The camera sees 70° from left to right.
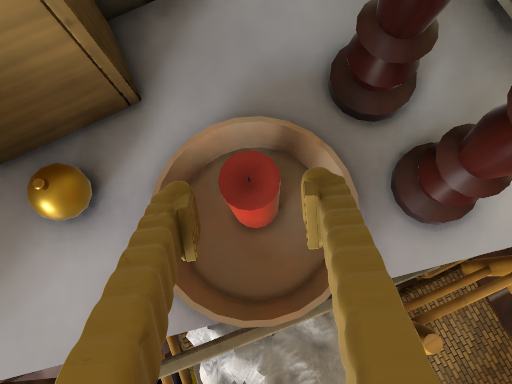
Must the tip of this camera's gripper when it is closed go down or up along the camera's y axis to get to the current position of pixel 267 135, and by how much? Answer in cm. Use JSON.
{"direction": "up", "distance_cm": 6.1}

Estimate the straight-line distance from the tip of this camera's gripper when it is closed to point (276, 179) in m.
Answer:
0.027

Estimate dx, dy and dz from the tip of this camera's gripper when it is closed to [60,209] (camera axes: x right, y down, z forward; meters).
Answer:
(-0.160, 0.005, 0.074)

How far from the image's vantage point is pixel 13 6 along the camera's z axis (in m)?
0.222

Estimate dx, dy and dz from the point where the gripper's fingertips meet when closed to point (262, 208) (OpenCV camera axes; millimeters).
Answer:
(8, 1, 10)

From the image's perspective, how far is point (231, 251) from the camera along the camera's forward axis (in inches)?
12.84

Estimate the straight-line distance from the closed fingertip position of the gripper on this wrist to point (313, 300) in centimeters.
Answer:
11.1

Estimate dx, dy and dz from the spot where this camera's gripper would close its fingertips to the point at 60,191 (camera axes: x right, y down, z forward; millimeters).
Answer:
(-158, -10, 69)

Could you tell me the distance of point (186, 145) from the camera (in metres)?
0.318

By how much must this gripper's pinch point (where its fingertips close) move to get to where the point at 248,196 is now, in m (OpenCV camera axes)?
(-0.001, -0.007, 0.011)

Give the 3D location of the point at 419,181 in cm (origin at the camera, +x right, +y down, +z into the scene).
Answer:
(13.5, -0.9, 30.2)

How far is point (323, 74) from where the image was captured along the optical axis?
36.5cm

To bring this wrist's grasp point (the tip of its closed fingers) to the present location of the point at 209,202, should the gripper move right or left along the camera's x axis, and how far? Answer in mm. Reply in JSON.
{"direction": "left", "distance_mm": 39}

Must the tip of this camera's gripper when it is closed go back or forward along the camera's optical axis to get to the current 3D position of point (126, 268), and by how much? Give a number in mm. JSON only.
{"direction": "back", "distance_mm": 92}

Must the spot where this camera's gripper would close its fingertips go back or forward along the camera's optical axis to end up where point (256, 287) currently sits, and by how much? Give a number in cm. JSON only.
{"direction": "forward", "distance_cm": 8.5}

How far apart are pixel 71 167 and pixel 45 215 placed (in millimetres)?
46

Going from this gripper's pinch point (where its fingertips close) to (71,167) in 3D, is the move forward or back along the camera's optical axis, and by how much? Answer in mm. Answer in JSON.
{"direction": "forward", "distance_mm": 86}

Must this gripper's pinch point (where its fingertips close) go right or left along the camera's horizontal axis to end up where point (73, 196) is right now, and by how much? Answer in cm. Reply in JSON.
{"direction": "left", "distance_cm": 15.0}

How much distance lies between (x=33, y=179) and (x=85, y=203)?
44mm

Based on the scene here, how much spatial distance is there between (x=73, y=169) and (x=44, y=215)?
0.149ft
